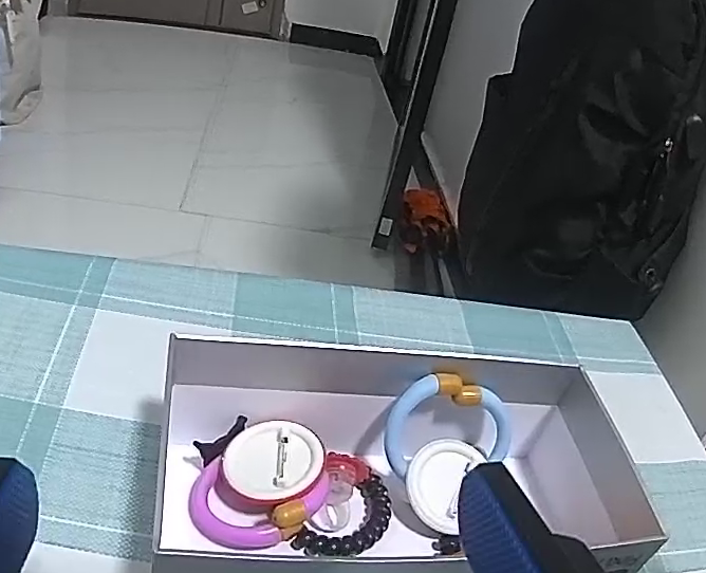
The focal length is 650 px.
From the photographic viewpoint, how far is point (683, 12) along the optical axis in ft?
1.424

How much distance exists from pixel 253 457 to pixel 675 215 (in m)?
0.458

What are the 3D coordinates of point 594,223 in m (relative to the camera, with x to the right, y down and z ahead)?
(0.216, -0.056, 0.550)

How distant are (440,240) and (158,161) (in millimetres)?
638

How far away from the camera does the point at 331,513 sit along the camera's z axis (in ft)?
0.841

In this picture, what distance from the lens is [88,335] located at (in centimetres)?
30.9

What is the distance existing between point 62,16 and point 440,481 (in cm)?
254.5

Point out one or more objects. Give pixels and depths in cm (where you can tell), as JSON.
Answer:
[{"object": "purple bracelet", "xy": [229, 518]}, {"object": "checked bench", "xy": [33, 433], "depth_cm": 25.0}, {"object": "dark beaded bracelet", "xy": [356, 539]}, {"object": "blue bracelet", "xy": [447, 419]}]

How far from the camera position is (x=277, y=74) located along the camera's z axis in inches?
80.30

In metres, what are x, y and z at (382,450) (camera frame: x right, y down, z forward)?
(0.014, 0.074, 0.290)

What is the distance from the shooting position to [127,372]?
29.7 centimetres

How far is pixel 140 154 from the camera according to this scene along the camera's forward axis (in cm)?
138.3

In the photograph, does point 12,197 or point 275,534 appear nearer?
point 275,534

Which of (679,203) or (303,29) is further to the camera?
(303,29)

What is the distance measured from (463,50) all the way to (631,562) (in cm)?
128.4

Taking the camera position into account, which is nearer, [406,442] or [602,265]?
[406,442]

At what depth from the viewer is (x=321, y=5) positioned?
2.342m

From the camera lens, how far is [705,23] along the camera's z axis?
1.431 feet
